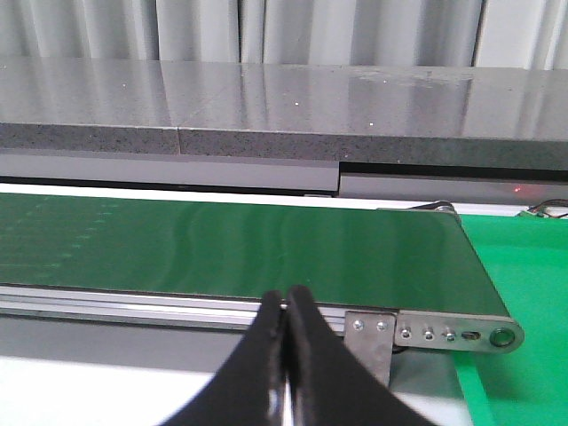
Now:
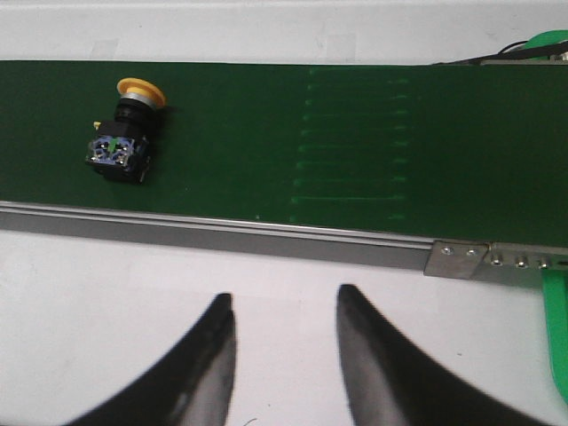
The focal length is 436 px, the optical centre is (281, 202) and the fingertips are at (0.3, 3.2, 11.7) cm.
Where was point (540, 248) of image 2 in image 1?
[442, 313]
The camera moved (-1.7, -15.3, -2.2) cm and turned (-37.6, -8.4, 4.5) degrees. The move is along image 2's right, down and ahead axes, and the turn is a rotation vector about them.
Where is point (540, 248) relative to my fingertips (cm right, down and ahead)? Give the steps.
Same point in image 1: (442, 313)
Lens distortion: small
Without the rotation = (442, 313) rotated by (37.6, 8.4, -4.5) degrees = (532, -8)
Shift in y = -8 − 248 = -256 px
Pixels from centre = -8 − 202 = -210 px
Depth = (focal length × move down − pixels from centre × move ahead) ÷ shift = (436 × (-15.3) − (-210) × (-2.2)) ÷ (-256) = (-6670.8 − 462) ÷ (-256) = -7132.8 ÷ (-256) = 27.9 cm
Right of the camera ≈ 16.4 cm
Down from the camera ≈ 2.9 cm
From the fingertips = (right, down, depth) − fingertips = (16.4, 2.9, 27.9) − (0.3, 3.2, 11.7) = (16.1, -0.3, 16.2) cm
Is that point where the fingertips would close? no
